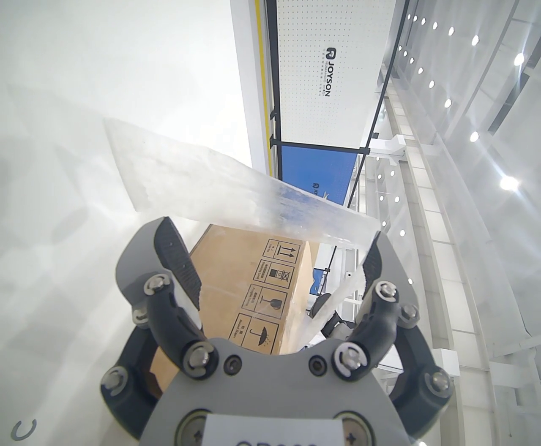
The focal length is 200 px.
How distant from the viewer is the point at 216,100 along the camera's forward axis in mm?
292

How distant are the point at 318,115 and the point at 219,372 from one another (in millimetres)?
2451

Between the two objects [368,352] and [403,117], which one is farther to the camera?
[403,117]

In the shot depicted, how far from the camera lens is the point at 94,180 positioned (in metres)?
0.154

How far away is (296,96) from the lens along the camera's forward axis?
2.058m

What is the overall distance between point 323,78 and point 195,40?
2.093 meters

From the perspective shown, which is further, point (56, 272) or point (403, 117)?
point (403, 117)

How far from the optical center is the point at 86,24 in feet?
0.407

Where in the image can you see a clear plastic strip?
(202, 181)

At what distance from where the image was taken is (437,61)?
18.215 feet

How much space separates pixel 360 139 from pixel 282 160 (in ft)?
3.126

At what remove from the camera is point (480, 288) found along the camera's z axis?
4.350m

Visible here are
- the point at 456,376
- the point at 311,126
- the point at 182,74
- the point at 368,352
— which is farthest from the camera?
the point at 456,376

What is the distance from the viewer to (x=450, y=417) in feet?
12.268

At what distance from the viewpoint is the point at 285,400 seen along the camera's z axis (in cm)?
5.1

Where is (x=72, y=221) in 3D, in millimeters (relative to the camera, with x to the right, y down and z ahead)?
(-154, -1, 145)

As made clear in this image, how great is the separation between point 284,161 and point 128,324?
8.663 ft

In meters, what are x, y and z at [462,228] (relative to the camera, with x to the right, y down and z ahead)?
(4.650, 0.126, 4.828)
